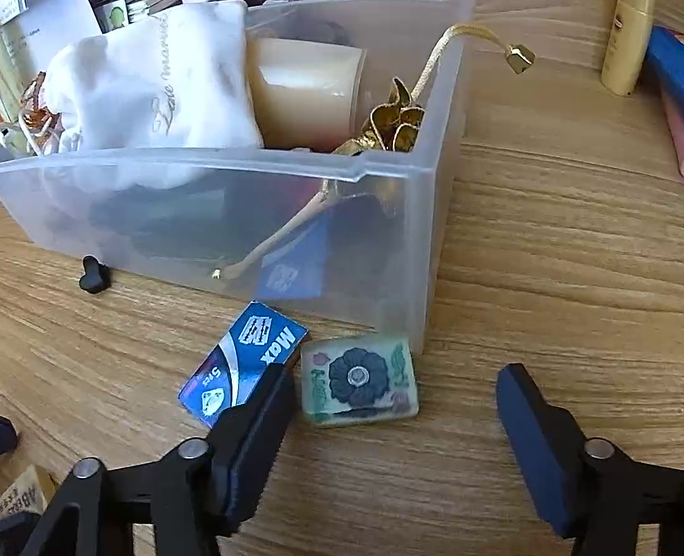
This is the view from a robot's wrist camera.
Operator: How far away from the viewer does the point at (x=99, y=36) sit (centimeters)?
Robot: Close to 13.0 cm.
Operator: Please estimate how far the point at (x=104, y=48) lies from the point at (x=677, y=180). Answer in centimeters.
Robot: I'd say 31.6 cm.
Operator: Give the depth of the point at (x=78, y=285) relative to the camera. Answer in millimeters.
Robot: Approximately 177 mm.
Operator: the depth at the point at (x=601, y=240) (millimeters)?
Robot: I'd say 147 mm.
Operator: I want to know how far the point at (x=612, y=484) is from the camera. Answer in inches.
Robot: The point at (x=612, y=484) sits about 2.1 in away.
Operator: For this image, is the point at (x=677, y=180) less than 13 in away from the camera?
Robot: Yes.
